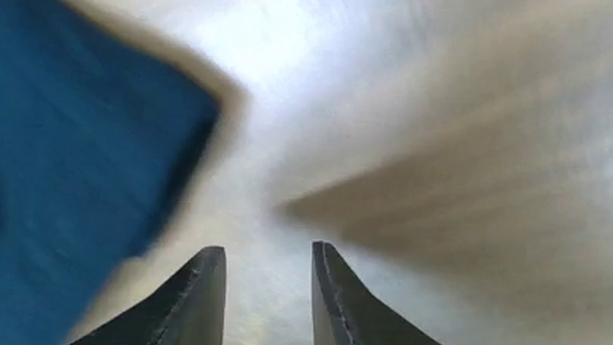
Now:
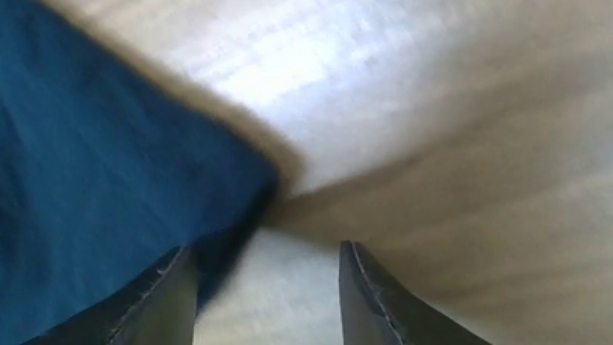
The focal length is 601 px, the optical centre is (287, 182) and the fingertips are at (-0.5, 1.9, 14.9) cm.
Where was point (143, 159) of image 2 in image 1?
[84, 94]
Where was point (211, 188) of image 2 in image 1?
[155, 121]
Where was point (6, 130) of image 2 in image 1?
out of view
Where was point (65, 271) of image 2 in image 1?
[20, 215]
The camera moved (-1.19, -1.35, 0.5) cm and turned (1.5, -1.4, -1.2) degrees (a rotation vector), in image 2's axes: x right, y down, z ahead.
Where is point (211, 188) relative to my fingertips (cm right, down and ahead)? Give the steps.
Match in image 1: (155, 121)
Lens distortion: small
Without the rotation = (155, 121) rotated by (-1.5, 1.4, 1.2) degrees = (172, 135)
Disparity in y = 135 − 188 = -53 px
Pixels from centre = 135 − 182 = -47 px
Depth = (focal length × move down − pixels from centre × move ahead) ÷ disparity = (601 × (-1.35) − (-47) × 0.5) ÷ (-53) = (-811.35 − (-23.5)) ÷ (-53) = -787.85 ÷ (-53) = 14.9 cm
Right of the camera = (x − centre x) × depth ÷ focal length = (211 − 287) × 14.9 ÷ 601 = -1.9 cm
Down from the camera = (y − centre y) × depth ÷ focal length = (188 − 182) × 14.9 ÷ 601 = 0.1 cm
Offset = (right, down, depth) − fingertips = (-1.9, 0.1, 14.9) − (-0.5, 1.9, 14.9) = (-1.4, -1.8, 0.0) cm
If I closed now, would that point be between the fingertips? maybe
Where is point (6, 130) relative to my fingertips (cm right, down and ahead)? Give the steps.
Match in image 1: out of view, so can't triangulate
Estimated depth ≈ 18.3 cm
Right of the camera = (x − centre x) × depth ÷ focal length = (6 − 287) × 18.3 ÷ 601 = -8.6 cm
Down from the camera = (y − centre y) × depth ÷ focal length = (130 − 182) × 18.3 ÷ 601 = -1.6 cm
Offset = (right, down, depth) − fingertips = (-8.6, -1.6, 18.3) − (-0.5, 1.9, 14.9) = (-8.1, -3.5, 3.4) cm
If I closed now, would that point be between the fingertips? no
